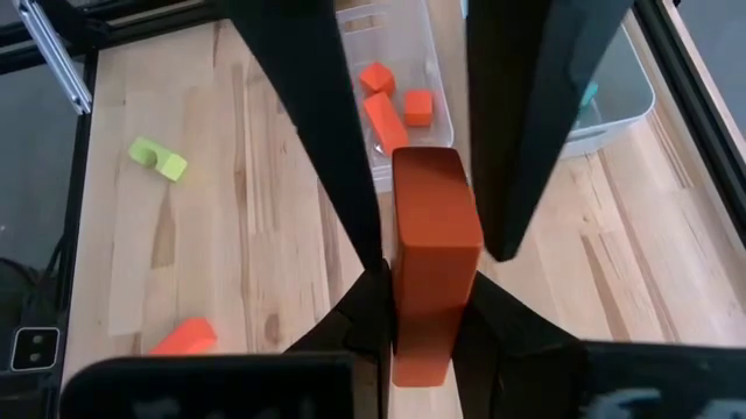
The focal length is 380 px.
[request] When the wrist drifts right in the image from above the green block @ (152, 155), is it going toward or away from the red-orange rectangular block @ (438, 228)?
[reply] toward
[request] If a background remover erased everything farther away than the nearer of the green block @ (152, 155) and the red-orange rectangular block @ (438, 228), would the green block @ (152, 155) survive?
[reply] no
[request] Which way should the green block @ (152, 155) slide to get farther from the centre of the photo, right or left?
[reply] left
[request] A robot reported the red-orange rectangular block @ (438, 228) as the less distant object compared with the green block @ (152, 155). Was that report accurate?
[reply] yes
